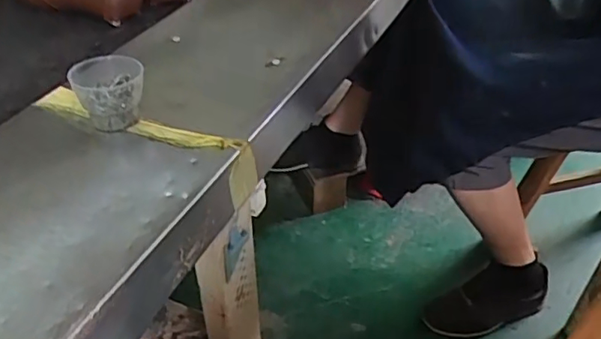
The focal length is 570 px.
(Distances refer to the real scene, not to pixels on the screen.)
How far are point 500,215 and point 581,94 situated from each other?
284mm

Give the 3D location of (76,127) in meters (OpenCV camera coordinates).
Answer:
(-0.208, -0.039, 0.533)

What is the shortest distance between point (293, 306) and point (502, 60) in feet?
2.119

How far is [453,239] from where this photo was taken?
138.6cm

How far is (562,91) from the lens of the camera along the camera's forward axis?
0.907m

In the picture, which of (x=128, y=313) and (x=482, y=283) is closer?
(x=128, y=313)

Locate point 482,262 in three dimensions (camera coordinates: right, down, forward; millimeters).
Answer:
(413, 210, 1299)

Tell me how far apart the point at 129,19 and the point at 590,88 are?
0.704 m

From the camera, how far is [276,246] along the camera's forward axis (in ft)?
4.453

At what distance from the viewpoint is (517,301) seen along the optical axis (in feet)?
3.878

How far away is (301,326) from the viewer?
3.911 feet

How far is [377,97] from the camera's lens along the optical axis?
1.140m

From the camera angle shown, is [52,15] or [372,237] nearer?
[52,15]

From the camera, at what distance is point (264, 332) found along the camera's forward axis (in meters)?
1.188

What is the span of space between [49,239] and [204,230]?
0.114 meters

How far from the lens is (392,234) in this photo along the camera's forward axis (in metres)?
1.371

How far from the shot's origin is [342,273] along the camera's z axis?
4.179 feet

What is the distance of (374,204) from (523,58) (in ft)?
1.919

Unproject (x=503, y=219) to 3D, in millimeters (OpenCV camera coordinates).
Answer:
(389, 95, 1096)

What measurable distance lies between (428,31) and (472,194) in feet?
1.002

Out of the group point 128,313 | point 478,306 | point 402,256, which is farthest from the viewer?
point 402,256

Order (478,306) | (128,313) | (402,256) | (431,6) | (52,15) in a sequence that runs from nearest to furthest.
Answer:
(128,313) < (52,15) < (431,6) < (478,306) < (402,256)
